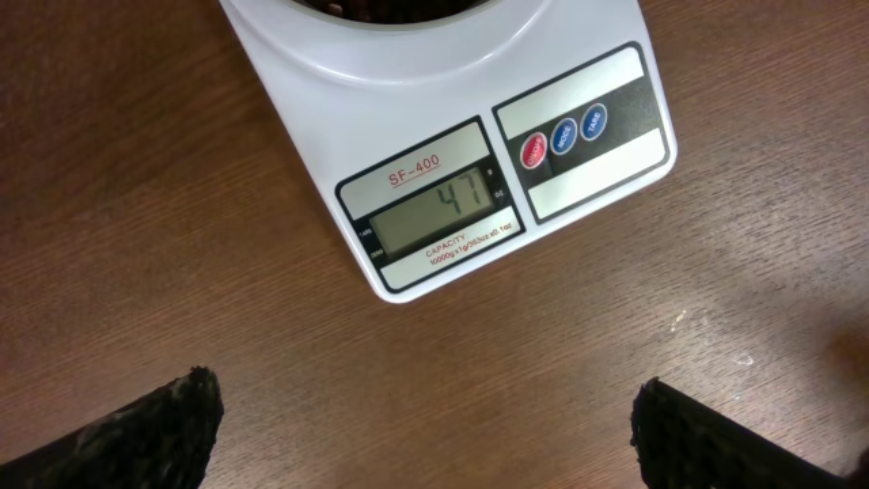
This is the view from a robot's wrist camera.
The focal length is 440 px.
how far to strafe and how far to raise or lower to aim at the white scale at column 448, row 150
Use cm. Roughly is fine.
right 1, then up 3
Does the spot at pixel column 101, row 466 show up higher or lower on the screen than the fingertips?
lower
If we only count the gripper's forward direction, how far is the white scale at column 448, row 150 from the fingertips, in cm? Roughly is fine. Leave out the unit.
11
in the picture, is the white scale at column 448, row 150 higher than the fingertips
yes
